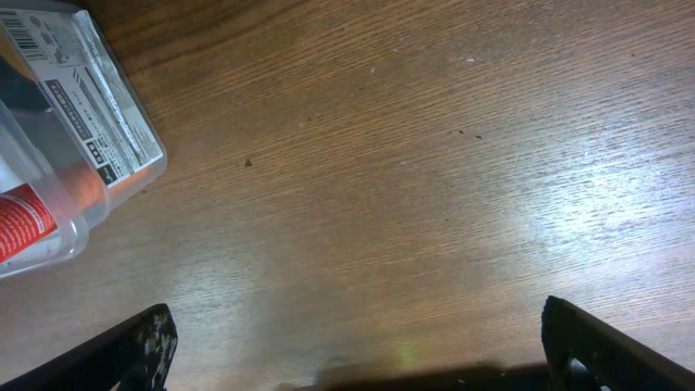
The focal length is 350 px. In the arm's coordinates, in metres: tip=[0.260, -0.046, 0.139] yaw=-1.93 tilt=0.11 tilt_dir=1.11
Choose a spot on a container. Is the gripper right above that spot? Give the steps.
Container: pixel (83, 153)
Where the gripper would land: (371, 156)
Gap right in the image ≈ -0.144 m
Gap up in the image ≈ 0.017 m
Image right, in the arm's axes = (cos(yaw), sin(yaw)) = (cos(-1.93), sin(-1.93)) = (-0.352, -0.936)
Image up, in the arm's axes = (-sin(yaw), cos(yaw)) = (0.936, -0.352)
Move = gap right × image right + gap up × image up = -0.144 × (-0.352, -0.936) + 0.017 × (0.936, -0.352) = (0.067, 0.129) m
Target = tip + move = (0.260, -0.046) + (0.067, 0.129) = (0.327, 0.083) m
Length of the move = √(0.067² + 0.129²) = 0.145 m
Lined up (within 0.02 m)? 0.145 ≥ 0.02, so no
